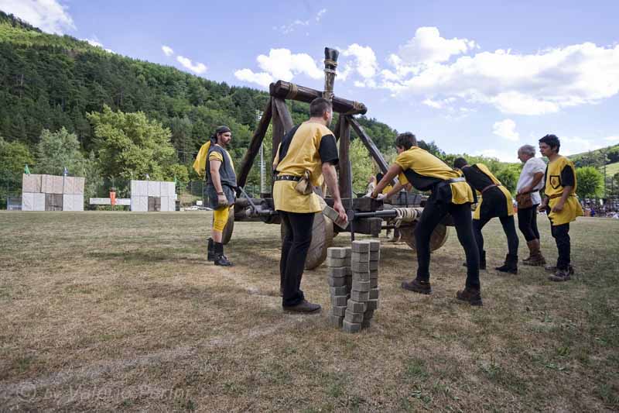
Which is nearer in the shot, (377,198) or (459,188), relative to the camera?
(459,188)

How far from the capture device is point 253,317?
270cm

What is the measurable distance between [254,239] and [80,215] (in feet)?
50.7

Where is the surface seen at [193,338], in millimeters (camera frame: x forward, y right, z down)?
(2273, -716, 809)

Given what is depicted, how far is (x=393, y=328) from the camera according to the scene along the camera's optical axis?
8.28 ft

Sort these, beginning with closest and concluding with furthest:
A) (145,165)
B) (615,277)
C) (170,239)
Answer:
(615,277)
(170,239)
(145,165)

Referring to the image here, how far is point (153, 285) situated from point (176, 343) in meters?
1.57

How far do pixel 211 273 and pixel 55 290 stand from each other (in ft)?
4.80

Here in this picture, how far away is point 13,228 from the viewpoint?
979 centimetres

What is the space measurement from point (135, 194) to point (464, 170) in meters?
32.7

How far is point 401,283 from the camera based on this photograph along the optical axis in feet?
12.6

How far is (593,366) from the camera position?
202cm

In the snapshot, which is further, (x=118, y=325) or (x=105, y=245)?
(x=105, y=245)

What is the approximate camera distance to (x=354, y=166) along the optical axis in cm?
4244

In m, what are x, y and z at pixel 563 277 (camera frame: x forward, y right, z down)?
(4.18, 2.87, 0.80)

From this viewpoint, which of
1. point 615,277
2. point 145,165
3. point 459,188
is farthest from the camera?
point 145,165

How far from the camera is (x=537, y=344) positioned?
2.32m

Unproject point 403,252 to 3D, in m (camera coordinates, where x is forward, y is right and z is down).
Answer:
(6.34, 1.61, 0.78)

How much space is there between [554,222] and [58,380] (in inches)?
193

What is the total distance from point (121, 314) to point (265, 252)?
135 inches

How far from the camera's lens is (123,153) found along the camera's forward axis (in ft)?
147

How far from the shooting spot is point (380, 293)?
11.4 feet

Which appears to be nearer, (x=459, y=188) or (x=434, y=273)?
(x=459, y=188)
